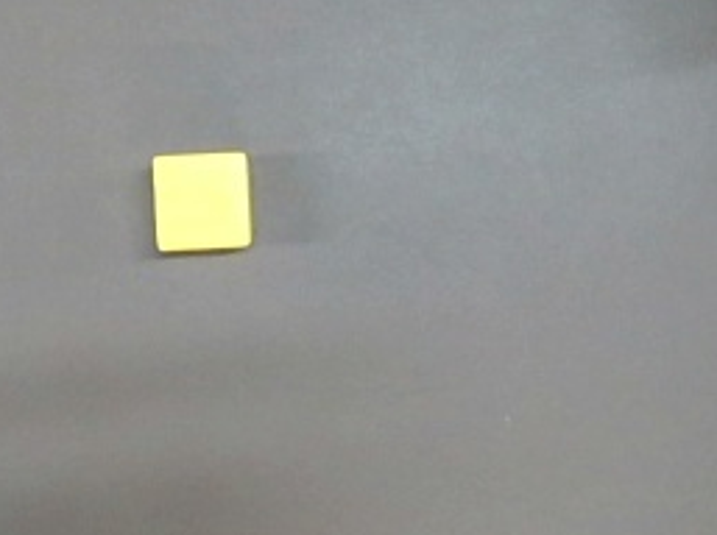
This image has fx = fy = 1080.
Report the depth value at the yellow block located at <202, 188>. Report lengths in inches. Format: JSON

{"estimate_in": 22.4}

For a two-finger grasp, how wide is the yellow block located at <202, 188> in inches? Format: JSON

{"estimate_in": 2.0}

